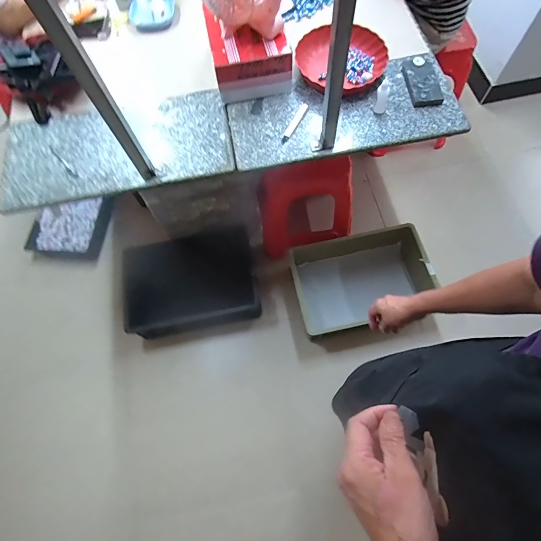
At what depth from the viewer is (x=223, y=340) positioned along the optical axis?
137.8cm

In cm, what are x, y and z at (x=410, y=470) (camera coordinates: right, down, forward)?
(11.3, 16.3, 27.2)

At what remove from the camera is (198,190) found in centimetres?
119.5

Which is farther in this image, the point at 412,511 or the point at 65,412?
the point at 65,412

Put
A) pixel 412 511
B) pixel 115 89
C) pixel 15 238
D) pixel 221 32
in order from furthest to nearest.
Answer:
pixel 15 238, pixel 115 89, pixel 221 32, pixel 412 511

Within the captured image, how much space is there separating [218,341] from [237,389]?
204 millimetres

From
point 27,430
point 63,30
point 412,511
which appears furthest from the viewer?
point 27,430

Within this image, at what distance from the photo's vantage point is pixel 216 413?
1302 millimetres

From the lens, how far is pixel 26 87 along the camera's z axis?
88.5cm

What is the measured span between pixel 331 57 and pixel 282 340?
101.4 centimetres

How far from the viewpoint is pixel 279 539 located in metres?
1.27

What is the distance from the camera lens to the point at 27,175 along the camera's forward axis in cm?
85.9

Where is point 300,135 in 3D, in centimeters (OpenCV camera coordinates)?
(7.6, -34.5, 85.8)

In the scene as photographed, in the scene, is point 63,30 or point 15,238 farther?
point 15,238

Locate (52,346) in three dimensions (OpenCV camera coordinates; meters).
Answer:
(-1.391, 0.483, 2.143)

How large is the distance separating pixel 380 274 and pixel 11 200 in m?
1.25

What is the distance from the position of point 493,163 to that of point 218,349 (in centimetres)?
159.0

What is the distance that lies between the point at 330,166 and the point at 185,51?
607mm

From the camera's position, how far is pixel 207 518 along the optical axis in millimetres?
1200

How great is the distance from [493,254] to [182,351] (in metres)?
1.46

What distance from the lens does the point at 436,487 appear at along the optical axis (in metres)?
0.28

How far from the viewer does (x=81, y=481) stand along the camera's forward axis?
171.6 cm

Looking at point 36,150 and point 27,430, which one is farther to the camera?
point 27,430
